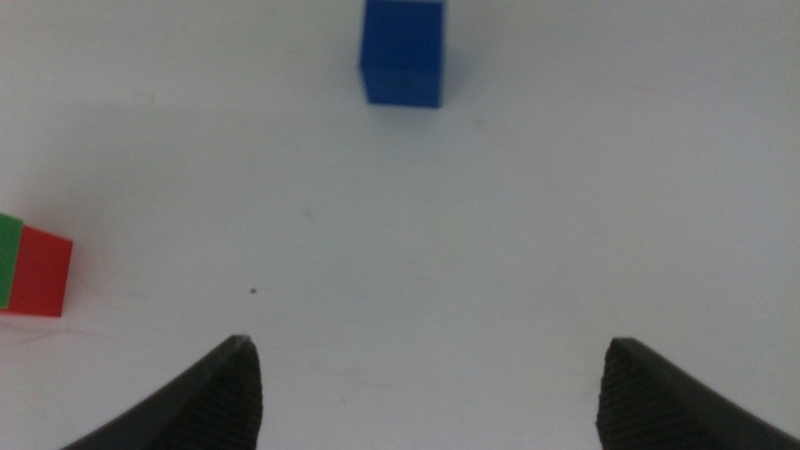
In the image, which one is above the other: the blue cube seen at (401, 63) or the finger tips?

the blue cube seen at (401, 63)

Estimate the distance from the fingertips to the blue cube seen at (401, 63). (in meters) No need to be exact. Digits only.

0.24

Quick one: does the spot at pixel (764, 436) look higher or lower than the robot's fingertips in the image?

lower

